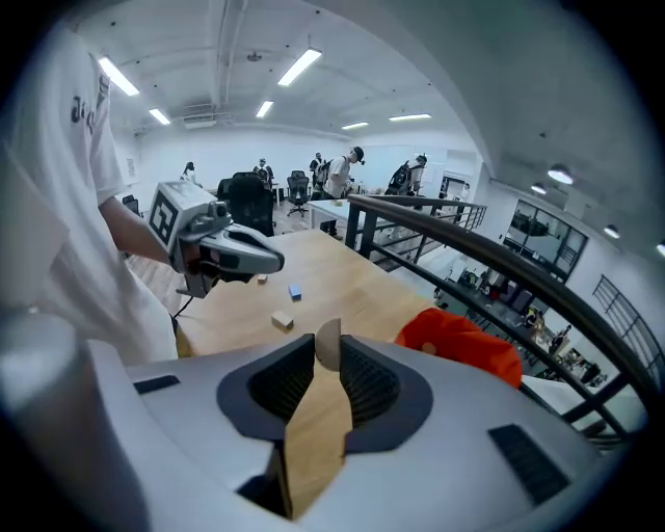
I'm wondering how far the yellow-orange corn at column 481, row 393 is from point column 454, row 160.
The camera can't see the yellow-orange corn from here.

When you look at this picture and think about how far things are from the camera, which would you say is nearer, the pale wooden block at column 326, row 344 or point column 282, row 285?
the pale wooden block at column 326, row 344

